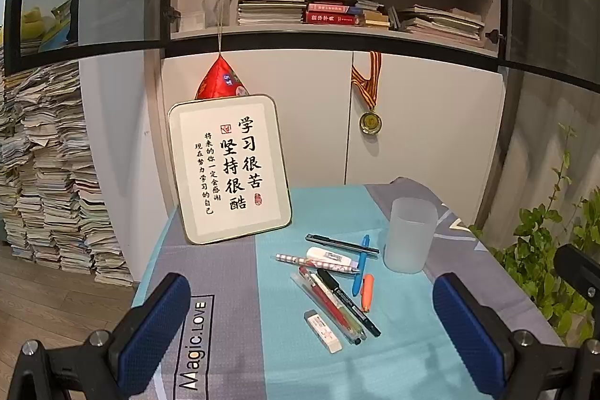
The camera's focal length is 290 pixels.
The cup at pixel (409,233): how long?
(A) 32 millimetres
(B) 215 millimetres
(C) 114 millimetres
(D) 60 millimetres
C
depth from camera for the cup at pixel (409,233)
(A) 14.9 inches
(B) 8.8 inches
A
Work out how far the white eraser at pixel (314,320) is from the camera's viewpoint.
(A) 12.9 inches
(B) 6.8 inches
A
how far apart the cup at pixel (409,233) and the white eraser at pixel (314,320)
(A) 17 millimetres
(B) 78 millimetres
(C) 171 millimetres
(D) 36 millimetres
C
